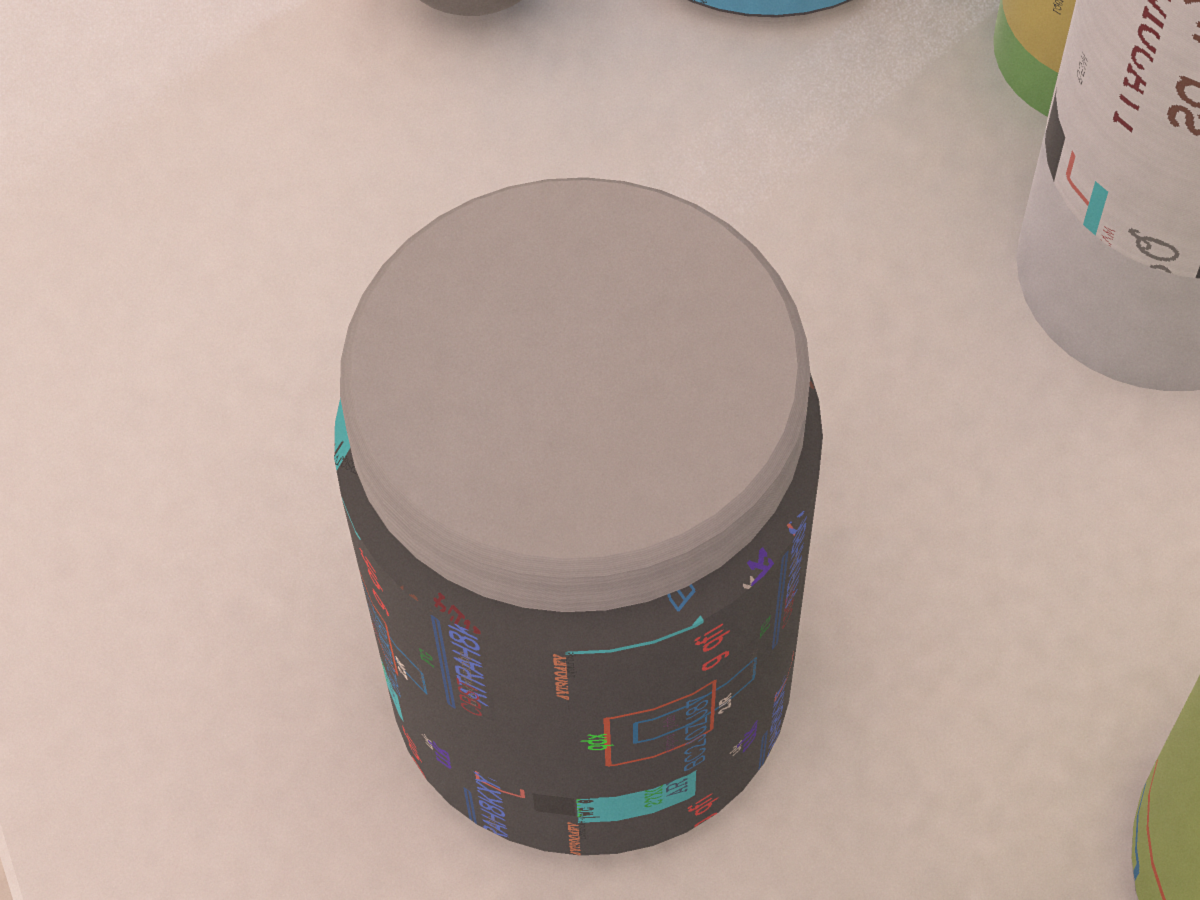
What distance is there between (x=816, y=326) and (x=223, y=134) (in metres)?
0.14

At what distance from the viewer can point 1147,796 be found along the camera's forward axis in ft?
1.30

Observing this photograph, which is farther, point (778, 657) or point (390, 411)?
point (778, 657)

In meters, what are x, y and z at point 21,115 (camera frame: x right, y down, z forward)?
(-0.127, -0.073, 0.500)

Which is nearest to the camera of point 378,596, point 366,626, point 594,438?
point 594,438

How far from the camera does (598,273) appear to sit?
13.41 inches

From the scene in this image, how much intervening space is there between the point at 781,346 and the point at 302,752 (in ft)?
0.46

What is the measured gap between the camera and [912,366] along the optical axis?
46.3 centimetres

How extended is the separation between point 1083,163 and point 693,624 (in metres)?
0.14

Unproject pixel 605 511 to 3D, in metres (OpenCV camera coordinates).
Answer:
(0.001, 0.009, 0.320)

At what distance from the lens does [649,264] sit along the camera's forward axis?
34.1 cm

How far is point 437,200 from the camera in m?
0.49

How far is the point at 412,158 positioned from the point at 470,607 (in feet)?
0.60

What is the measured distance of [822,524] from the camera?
17.54 inches

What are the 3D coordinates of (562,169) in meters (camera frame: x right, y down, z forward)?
(-0.008, -0.060, 0.490)

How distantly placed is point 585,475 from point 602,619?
0.02 m

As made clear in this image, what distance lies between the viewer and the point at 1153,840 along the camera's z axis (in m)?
0.39

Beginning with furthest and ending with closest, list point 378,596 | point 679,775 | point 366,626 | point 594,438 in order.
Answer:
point 366,626 > point 679,775 > point 378,596 > point 594,438

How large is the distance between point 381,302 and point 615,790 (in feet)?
0.31

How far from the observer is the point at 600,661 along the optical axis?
0.34m

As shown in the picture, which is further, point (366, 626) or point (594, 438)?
point (366, 626)

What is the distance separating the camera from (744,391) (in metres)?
0.33
